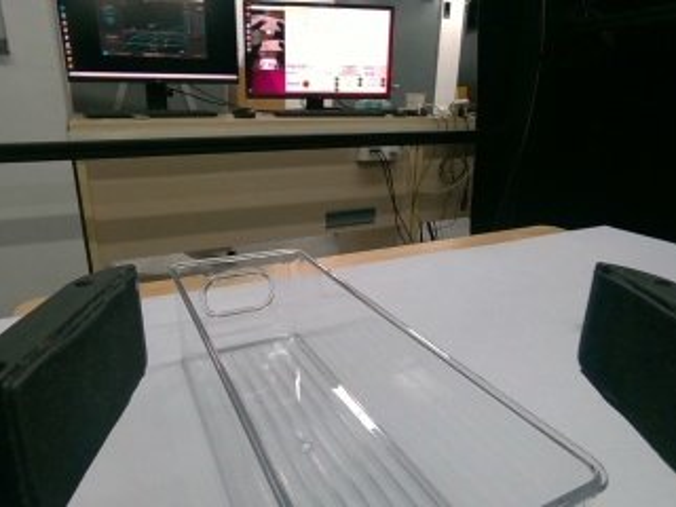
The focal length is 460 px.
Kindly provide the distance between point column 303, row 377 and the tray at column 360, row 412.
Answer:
About 0.05 m apart.
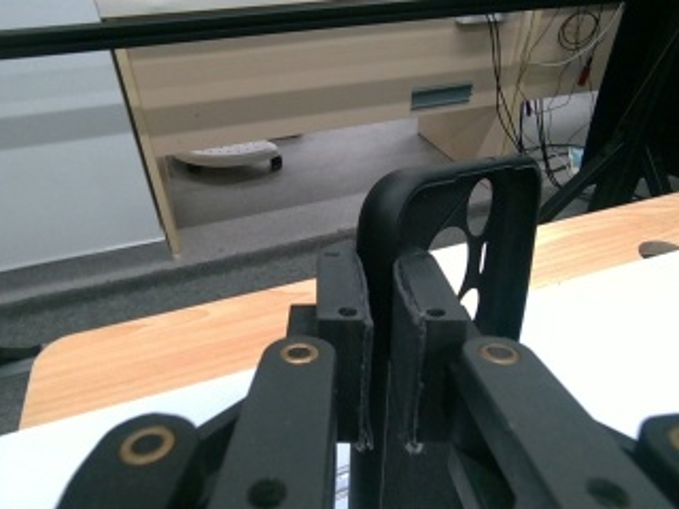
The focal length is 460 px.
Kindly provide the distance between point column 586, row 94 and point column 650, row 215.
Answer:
About 1.36 m apart.
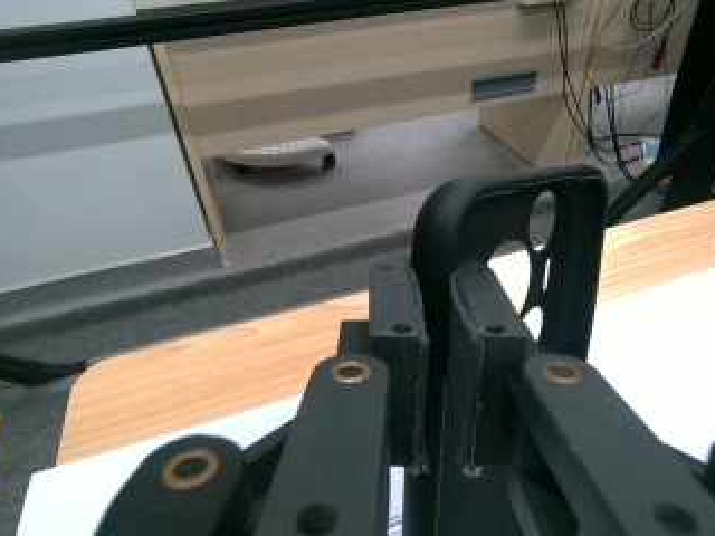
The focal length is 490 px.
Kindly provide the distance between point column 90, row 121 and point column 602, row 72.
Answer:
About 1.41 m apart.
